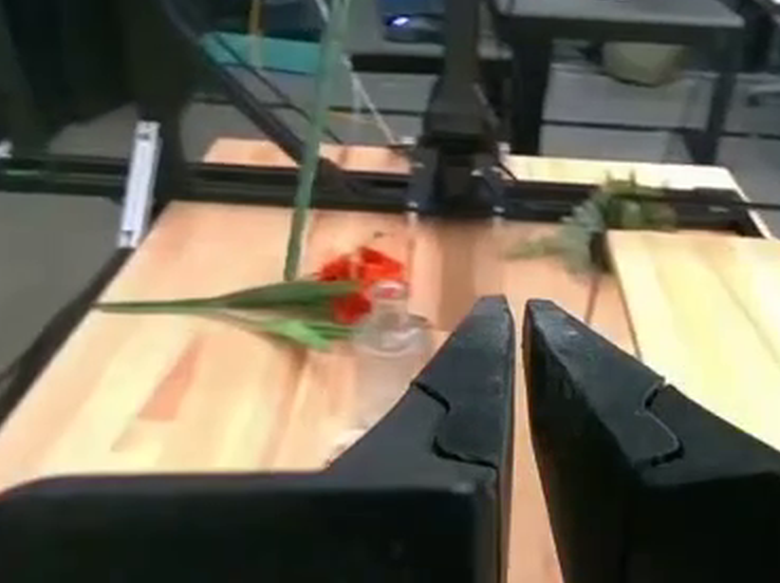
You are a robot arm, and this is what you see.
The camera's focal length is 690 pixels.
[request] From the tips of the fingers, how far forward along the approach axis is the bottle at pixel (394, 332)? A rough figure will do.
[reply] 366 mm.
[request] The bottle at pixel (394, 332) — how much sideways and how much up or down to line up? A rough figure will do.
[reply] Left 64 mm, then down 223 mm.
